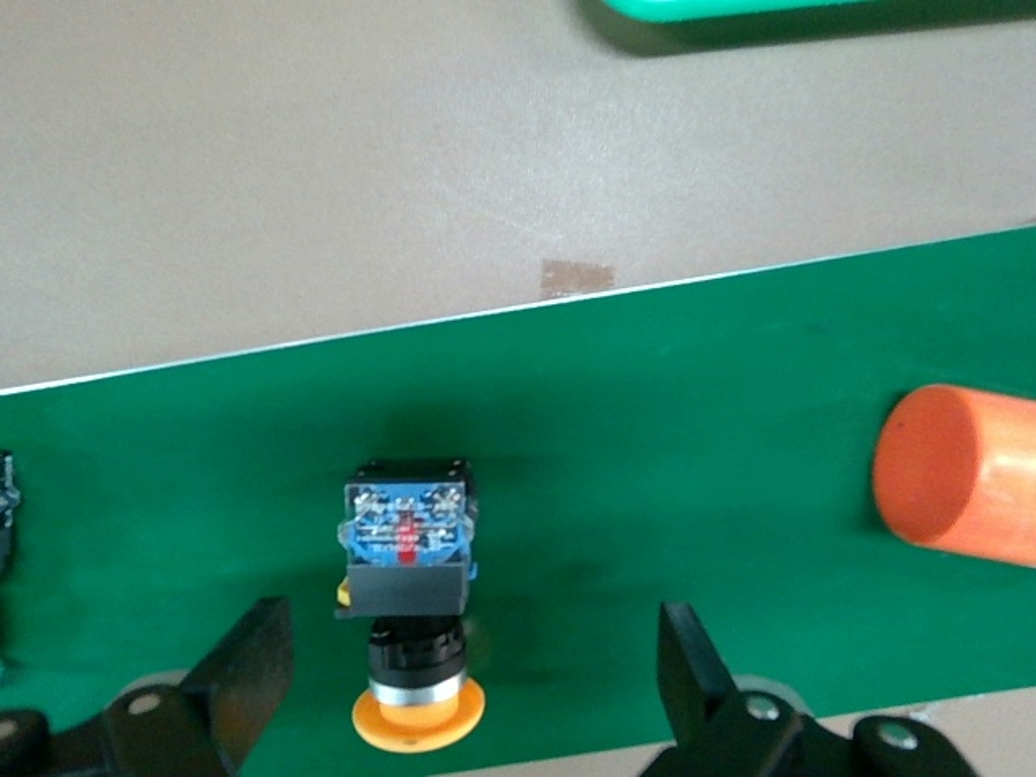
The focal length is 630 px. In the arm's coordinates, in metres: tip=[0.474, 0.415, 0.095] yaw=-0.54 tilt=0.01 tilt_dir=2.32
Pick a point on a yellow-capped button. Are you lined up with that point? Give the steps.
Yellow-capped button: at (408, 567)
Where the gripper would land: (487, 572)
Offset right in the picture ≈ -0.015 m
Offset up in the picture ≈ 0.020 m
Picture right, in the arm's axes = (cos(yaw), sin(yaw)) = (cos(-0.54), sin(-0.54)) = (0.858, -0.514)
Picture up, in the arm's axes = (-sin(yaw), cos(yaw)) = (0.514, 0.858)
Move = offset right × picture right + offset up × picture up = -0.015 × (0.858, -0.514) + 0.020 × (0.514, 0.858) = (-0.003, 0.025) m
Target = tip + move = (0.474, 0.415) + (-0.003, 0.025) = (0.471, 0.440) m
Length of the move = √((-0.003)² + 0.025²) = 0.025 m
Lined up (within 0.02 m)? 0.025 ≥ 0.02, so no
